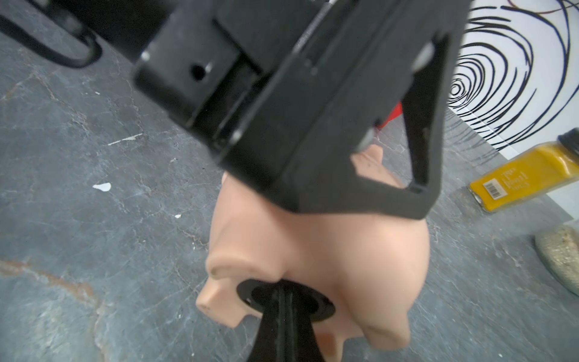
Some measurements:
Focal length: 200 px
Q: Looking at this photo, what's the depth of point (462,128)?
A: 383 millimeters
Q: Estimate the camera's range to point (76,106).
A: 174 millimeters
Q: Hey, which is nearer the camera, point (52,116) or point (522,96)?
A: point (52,116)
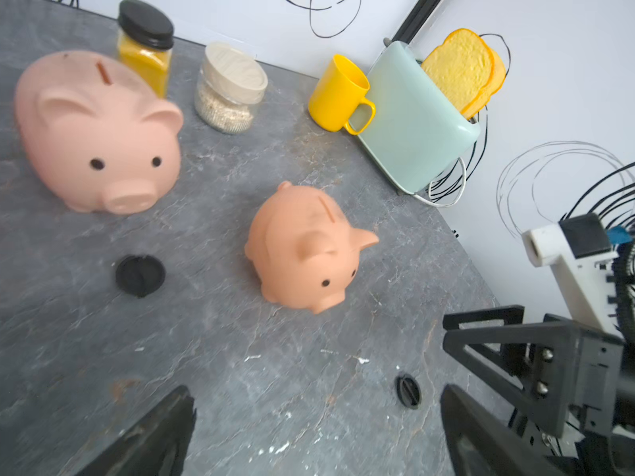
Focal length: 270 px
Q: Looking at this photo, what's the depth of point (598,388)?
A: 171 millimeters
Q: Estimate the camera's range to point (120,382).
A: 192 millimeters
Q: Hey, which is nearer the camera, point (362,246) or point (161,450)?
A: point (161,450)
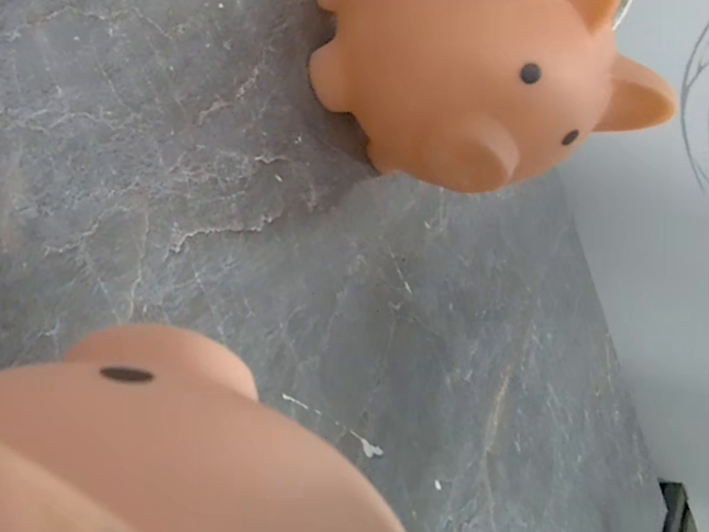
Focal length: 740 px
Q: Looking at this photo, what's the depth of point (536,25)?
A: 290 millimeters
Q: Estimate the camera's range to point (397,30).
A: 305 millimeters
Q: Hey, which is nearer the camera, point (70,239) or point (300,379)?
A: point (70,239)
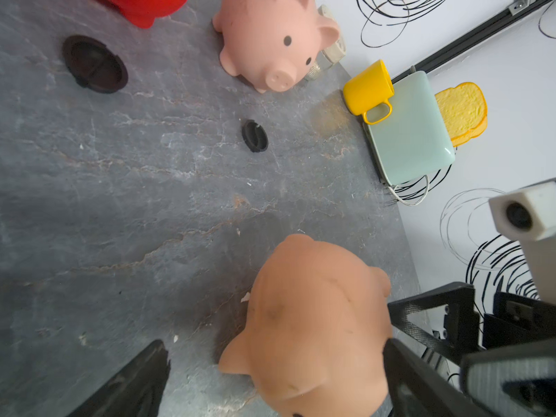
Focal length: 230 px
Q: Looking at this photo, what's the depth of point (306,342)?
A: 128 millimeters
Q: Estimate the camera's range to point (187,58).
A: 225 millimeters
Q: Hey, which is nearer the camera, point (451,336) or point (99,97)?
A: point (99,97)
